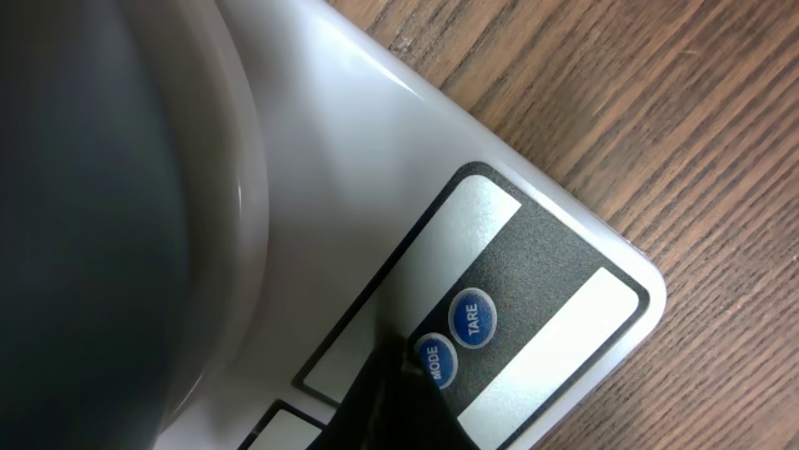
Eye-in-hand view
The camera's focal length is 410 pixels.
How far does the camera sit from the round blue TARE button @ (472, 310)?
93mm

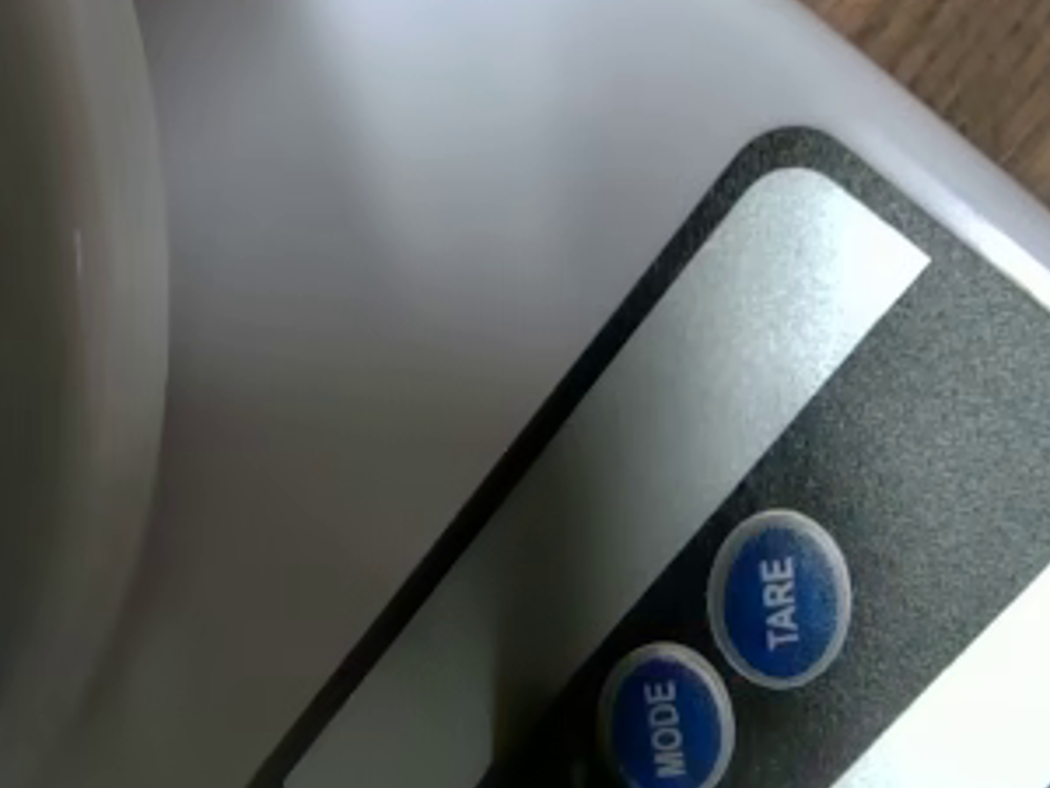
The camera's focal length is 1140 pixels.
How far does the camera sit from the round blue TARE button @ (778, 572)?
88mm

